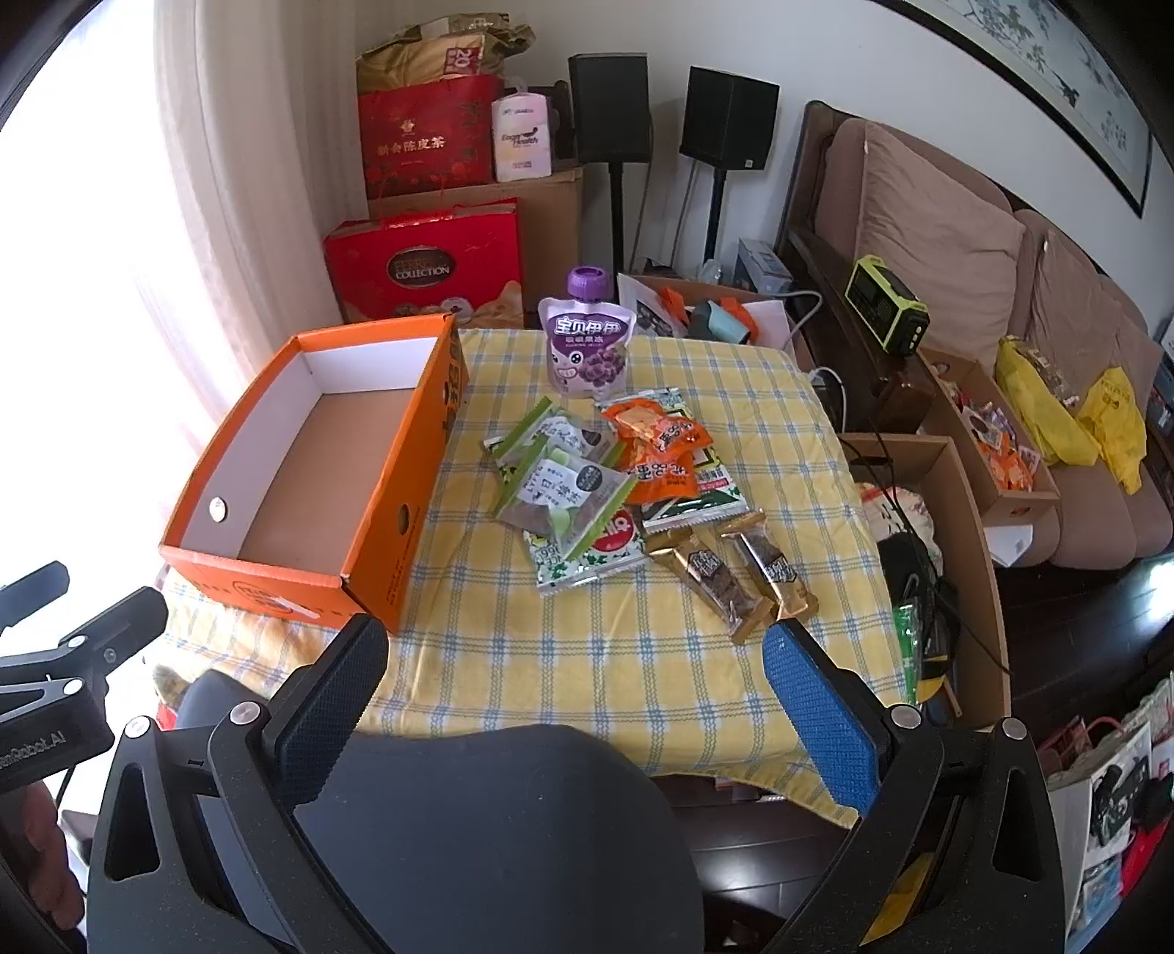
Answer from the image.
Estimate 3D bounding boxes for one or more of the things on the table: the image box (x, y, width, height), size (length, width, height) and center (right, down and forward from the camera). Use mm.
brown snack bar: [718, 510, 100, 112], [85, 32, 20], [121, 59, 276] mm
brown snack bar: [646, 528, 128, 117], [88, 34, 21], [76, 63, 270] mm
orange cardboard box: [160, 315, 307, 318], [252, 205, 77], [-205, -19, 294] mm

